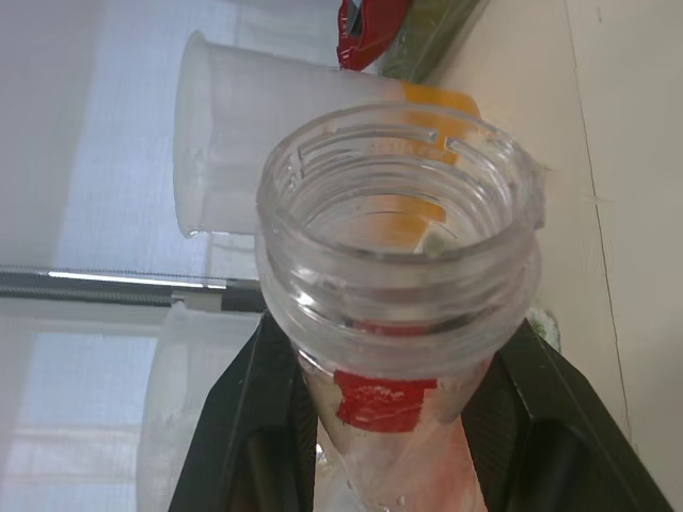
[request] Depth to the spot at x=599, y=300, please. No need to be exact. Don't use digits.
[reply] Twenty-three centimetres.
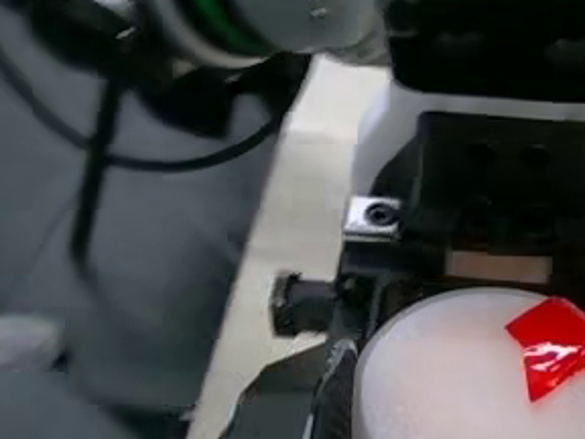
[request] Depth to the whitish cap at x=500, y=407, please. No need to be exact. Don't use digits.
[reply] Nine centimetres.
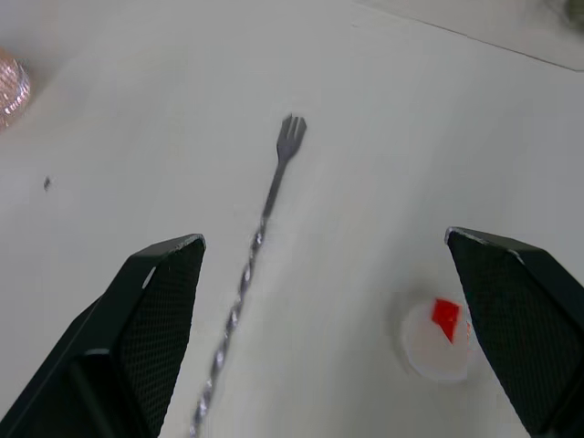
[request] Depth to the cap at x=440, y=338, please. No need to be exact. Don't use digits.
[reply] Seventeen centimetres.
